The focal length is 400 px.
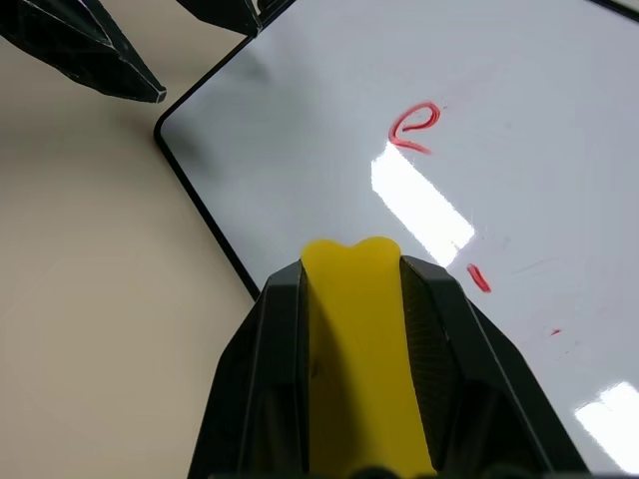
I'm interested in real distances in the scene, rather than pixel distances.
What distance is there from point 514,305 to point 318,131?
11.4 centimetres

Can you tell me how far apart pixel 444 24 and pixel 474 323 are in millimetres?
166

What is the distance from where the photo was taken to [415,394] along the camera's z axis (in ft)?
0.28

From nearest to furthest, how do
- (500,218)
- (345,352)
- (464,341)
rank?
1. (464,341)
2. (345,352)
3. (500,218)

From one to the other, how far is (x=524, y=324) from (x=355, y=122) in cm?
11.1

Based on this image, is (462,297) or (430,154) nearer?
(462,297)

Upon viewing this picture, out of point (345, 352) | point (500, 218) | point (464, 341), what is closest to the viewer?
point (464, 341)

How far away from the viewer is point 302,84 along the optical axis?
20.0 cm

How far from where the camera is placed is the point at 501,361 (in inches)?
2.51

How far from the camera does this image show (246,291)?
0.17 meters

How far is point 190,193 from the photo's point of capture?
196mm

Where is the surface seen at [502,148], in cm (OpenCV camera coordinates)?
(7.7, -3.7, 16.1)

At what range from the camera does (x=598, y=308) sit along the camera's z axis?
137 millimetres

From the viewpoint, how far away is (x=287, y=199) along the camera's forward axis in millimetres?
183

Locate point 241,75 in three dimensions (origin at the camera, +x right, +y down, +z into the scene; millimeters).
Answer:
(-39, -88, 211)

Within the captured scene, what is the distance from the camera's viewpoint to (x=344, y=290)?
95 mm

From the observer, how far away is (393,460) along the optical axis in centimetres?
7.9

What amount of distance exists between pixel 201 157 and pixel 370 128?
89 millimetres

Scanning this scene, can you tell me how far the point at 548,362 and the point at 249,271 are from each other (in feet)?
0.40

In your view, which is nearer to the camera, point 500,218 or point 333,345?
point 333,345

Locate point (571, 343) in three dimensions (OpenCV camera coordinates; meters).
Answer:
(0.090, 0.037, 0.137)

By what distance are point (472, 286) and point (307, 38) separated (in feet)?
0.49

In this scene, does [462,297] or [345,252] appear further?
[345,252]
